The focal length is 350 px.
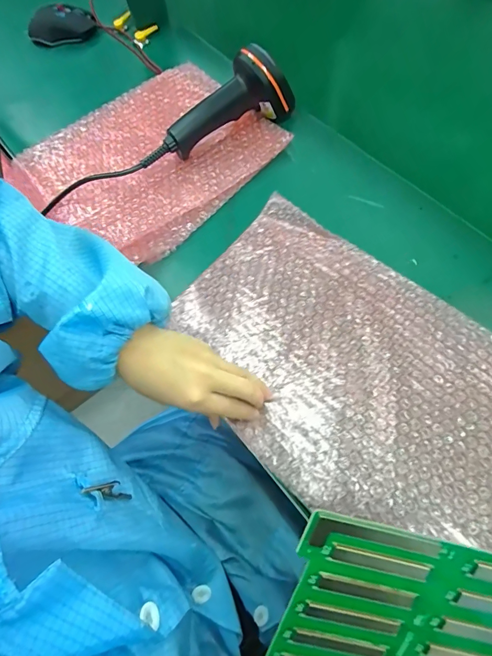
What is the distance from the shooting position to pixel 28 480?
230mm

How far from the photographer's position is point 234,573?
41.7cm

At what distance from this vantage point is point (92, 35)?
58.2 cm

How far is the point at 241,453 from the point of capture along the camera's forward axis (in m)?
0.48

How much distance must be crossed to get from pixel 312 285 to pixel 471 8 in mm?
650

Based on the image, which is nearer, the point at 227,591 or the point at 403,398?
the point at 403,398

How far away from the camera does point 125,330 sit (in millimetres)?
274

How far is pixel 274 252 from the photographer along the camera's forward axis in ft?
1.32

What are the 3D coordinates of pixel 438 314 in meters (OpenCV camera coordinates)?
(0.197, -0.014, 0.361)

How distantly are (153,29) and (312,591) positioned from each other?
2.491 ft

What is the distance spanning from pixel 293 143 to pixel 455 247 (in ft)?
0.78

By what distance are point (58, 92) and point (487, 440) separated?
855 mm

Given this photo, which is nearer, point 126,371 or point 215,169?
point 126,371

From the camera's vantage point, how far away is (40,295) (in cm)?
27.3

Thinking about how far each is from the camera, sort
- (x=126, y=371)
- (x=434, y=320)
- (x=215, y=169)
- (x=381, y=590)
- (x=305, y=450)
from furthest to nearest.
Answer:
(x=215, y=169)
(x=434, y=320)
(x=305, y=450)
(x=126, y=371)
(x=381, y=590)

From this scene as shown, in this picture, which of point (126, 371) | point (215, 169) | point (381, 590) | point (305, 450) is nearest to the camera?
point (381, 590)

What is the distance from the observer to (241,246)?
1.339 ft

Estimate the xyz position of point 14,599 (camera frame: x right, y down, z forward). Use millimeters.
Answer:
(-108, 127, 165)

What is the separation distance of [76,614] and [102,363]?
0.15 m

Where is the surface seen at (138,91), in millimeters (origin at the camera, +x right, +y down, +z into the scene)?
(-152, -335, 498)

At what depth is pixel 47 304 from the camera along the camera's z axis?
0.909ft

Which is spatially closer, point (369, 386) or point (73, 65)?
point (369, 386)

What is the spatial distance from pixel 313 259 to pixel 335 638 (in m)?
0.32
